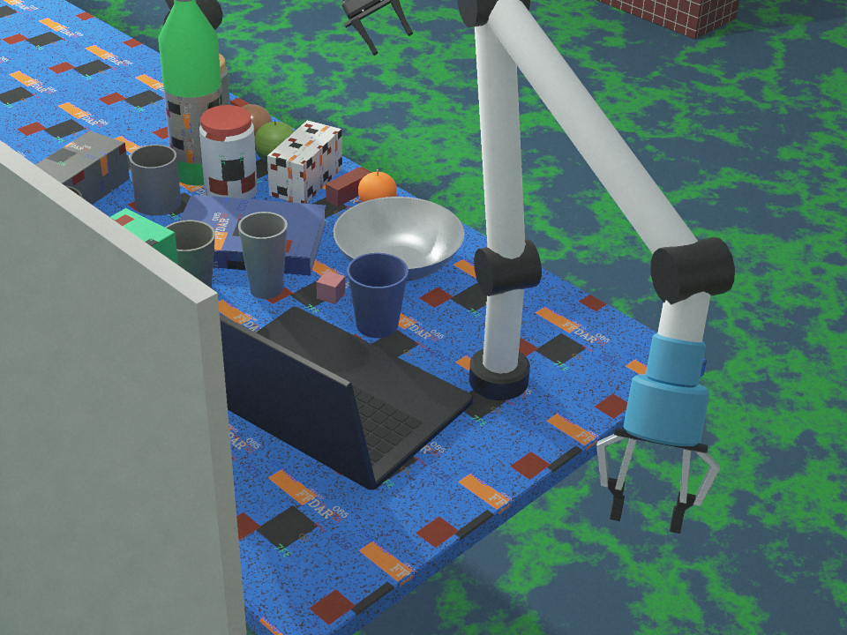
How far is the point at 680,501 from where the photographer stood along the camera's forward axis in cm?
136.4

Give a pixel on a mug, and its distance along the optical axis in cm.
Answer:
(155,180), 197.6 cm

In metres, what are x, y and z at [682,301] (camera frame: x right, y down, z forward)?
(0.262, -0.017, 1.337)

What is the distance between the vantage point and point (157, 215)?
201.3 cm

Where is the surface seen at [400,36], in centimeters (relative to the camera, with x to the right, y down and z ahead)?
(-7.5, -89.8, 422.3)

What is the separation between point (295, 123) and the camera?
147.89 inches

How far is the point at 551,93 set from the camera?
141.8 cm

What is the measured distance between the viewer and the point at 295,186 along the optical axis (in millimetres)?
2032

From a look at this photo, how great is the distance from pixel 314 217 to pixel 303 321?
0.757ft

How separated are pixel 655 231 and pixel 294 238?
707 millimetres

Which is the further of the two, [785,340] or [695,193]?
[695,193]

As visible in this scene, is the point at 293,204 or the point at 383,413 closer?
the point at 383,413

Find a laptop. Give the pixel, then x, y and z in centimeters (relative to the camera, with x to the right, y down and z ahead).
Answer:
(327, 399), at (-10.5, 9.1, 145.7)

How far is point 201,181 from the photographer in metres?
2.081

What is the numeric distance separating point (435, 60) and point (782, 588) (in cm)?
220.7

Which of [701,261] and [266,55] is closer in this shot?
[701,261]

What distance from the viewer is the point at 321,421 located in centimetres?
150.5

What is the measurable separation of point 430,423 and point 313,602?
0.305m

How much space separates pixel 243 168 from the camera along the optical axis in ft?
6.583
